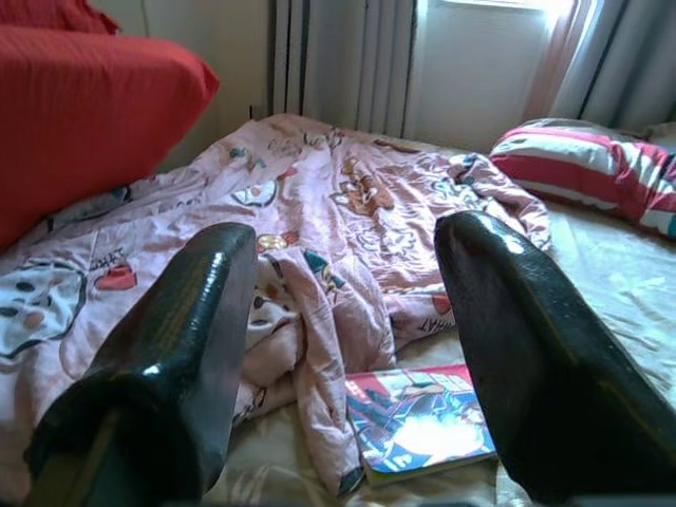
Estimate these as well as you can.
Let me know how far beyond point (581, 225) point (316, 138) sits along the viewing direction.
33 cm

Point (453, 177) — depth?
130 cm

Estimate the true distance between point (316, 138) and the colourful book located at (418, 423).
111 cm

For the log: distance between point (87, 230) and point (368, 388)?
65 cm

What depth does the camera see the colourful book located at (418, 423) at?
55 cm

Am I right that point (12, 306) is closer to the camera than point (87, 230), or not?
Yes

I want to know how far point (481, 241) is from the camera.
8 cm

